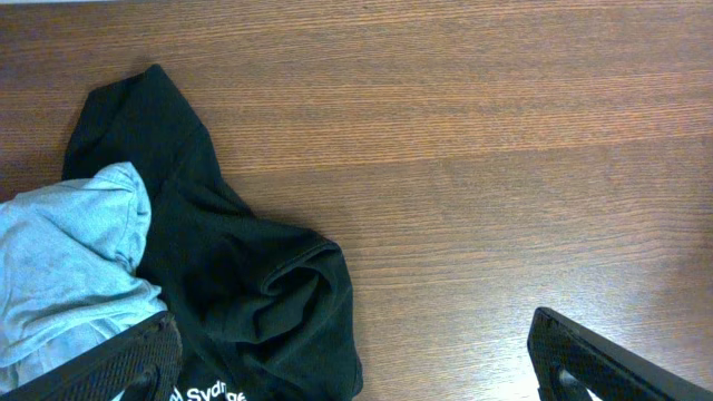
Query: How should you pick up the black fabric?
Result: I should pinch a raised fold of it between my fingers and lift it slowly, so that it doesn't drag the cloth lying on top of it.
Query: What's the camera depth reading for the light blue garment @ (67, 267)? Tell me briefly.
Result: Maybe 0.235 metres.
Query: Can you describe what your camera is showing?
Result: I'm looking down at a brown wood-grain surface with a crumpled black cloth bearing white lettering and a light blue cloth on the left, and the dark tips of my gripper at the lower edges.
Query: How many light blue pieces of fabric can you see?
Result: I can see one light blue piece of fabric.
